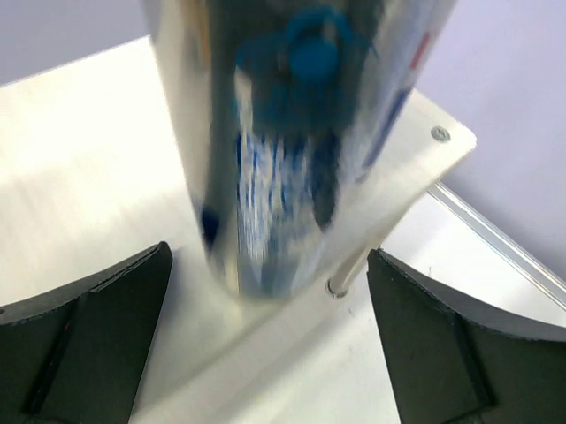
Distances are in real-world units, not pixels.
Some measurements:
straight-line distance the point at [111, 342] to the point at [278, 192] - 67mm
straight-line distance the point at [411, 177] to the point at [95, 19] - 348mm
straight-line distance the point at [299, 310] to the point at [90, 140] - 318mm
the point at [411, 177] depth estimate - 191mm
